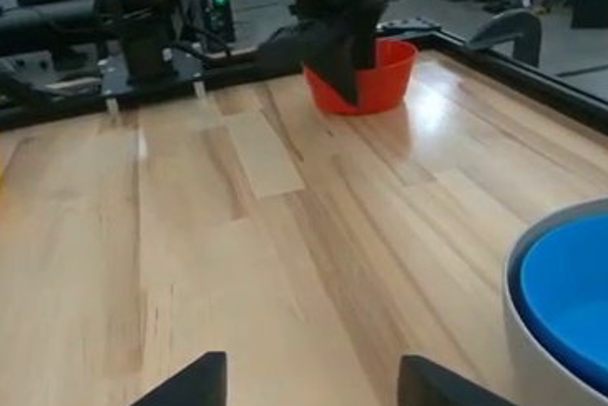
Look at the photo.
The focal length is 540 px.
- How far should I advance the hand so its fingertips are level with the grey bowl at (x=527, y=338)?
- 8 cm ahead.
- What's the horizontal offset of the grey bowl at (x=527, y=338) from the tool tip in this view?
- About 8 cm to the right, I think.
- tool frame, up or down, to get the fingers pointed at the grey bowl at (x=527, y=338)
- It's down.
